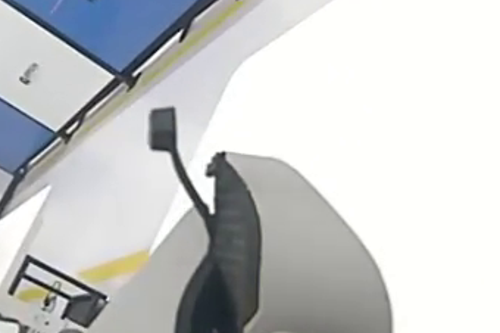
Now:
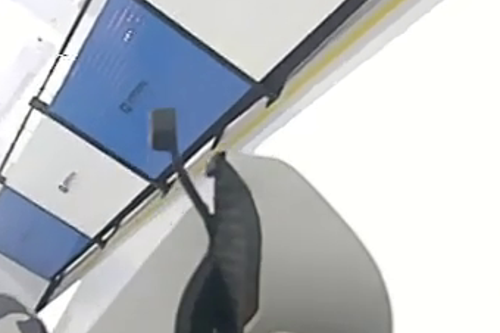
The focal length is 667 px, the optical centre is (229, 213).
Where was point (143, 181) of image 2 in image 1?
[108, 74]
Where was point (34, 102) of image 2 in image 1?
out of view
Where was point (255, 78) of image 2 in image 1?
out of view
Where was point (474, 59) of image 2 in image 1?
out of view
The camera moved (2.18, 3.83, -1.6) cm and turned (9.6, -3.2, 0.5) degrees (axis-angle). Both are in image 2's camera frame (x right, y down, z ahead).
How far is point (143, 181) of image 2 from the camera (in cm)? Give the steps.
In image 1: (108, 74)
Lens distortion: small
Corrected for the turn = (108, 74) rotated by (-9.6, 3.2, -0.5) degrees = (148, 189)
Shift in y = 189 − 181 = 8 px, too small to triangulate
Estimated depth ≈ 415.5 cm
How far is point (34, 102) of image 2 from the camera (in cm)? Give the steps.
In image 1: out of view, so can't triangulate
Estimated depth ≈ 397.5 cm
